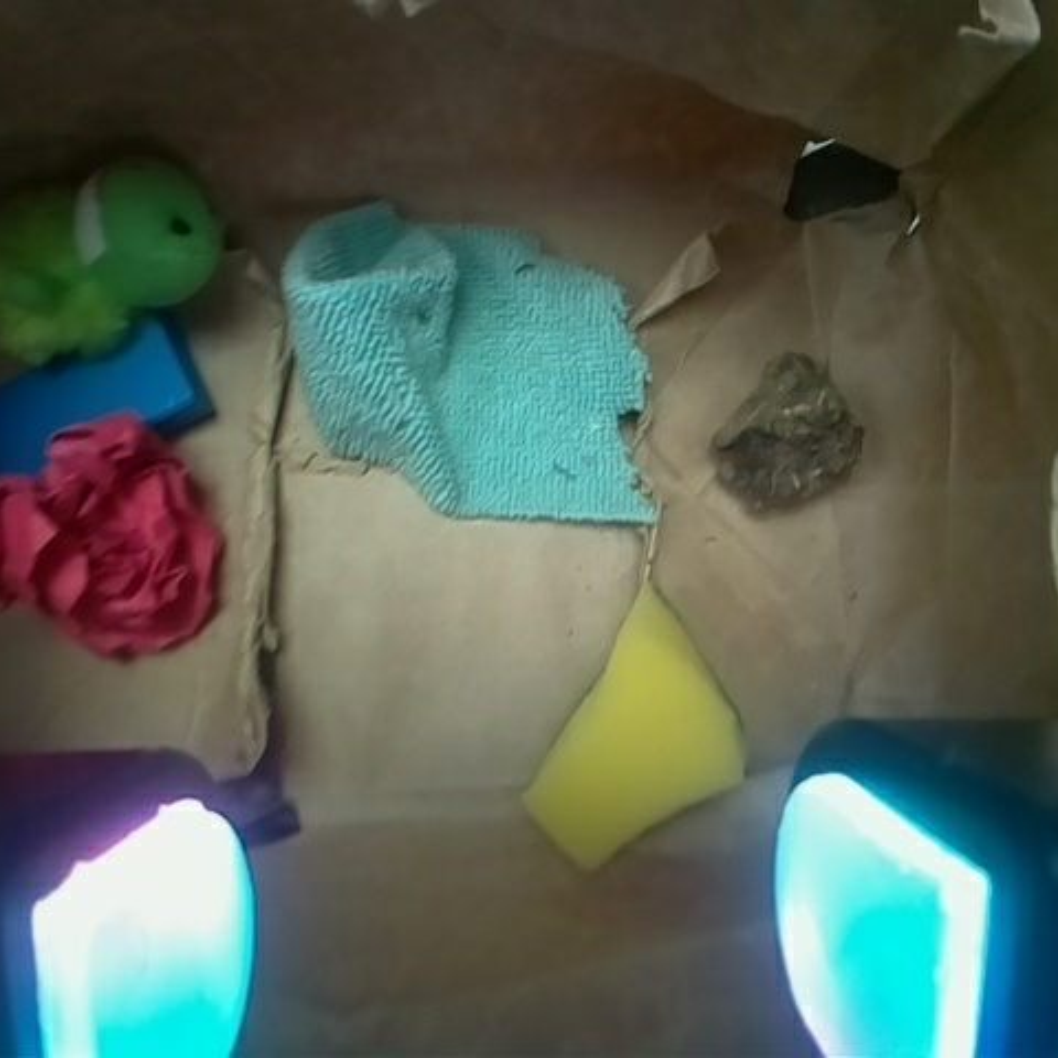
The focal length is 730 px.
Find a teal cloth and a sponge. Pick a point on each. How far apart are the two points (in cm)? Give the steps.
Teal cloth: at (470, 362), depth ~ 20.4 cm
Sponge: at (651, 748), depth ~ 16.8 cm
Offset across the image ~ 10.7 cm
Depth offset = 20.4 - 16.8 = 3.6 cm
Total distance = sqrt(offset across the image**2 + depth offset**2) = sqrt(10.7**2 + 3.6**2) = 11.3 cm
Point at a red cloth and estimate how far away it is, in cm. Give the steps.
Pixel: (102, 541)
Edge pixels: (46, 469), (141, 653)
Size in pixels = sqrt((141 - 46)**2 + (653 - 469)**2) = 207 px
Physical size ~ 5.2 cm
Distance from the camera = focal length * physical size / size in pixels = 730 * 5.2 / 207 = 18.3 cm
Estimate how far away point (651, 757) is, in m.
0.168
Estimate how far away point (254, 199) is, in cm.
20.0
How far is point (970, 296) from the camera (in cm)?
15.1
